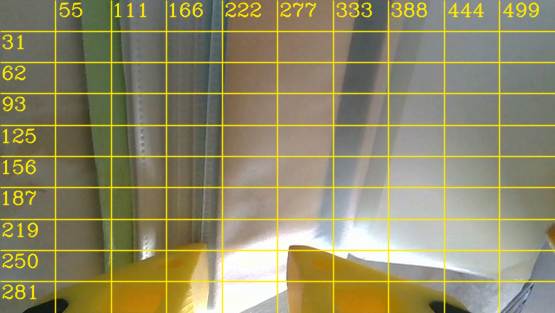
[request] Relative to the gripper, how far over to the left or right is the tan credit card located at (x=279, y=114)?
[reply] Right 0.008 meters.
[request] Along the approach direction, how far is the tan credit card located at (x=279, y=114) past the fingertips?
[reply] About 0.016 meters.
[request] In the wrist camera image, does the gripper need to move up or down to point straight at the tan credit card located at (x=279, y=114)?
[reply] Up.
